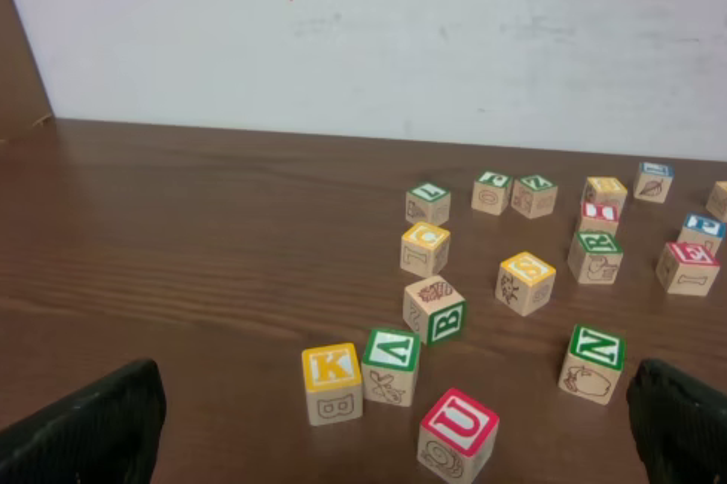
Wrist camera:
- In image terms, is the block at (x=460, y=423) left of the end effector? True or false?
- False
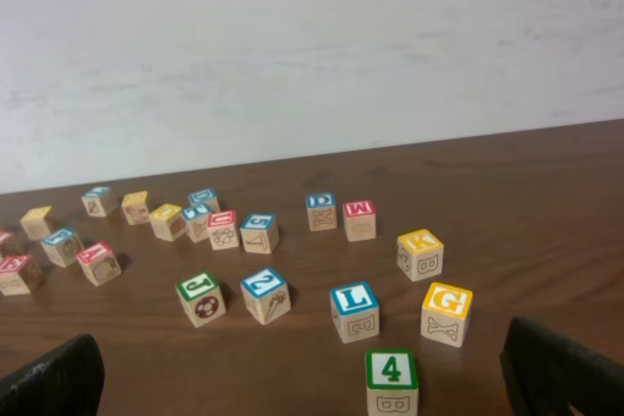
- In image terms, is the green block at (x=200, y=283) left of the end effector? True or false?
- True
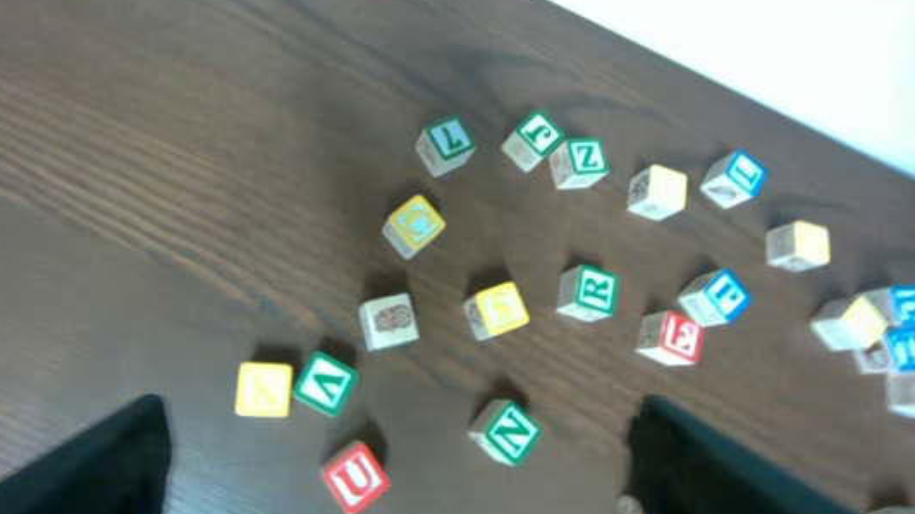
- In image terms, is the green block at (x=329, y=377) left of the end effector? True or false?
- True
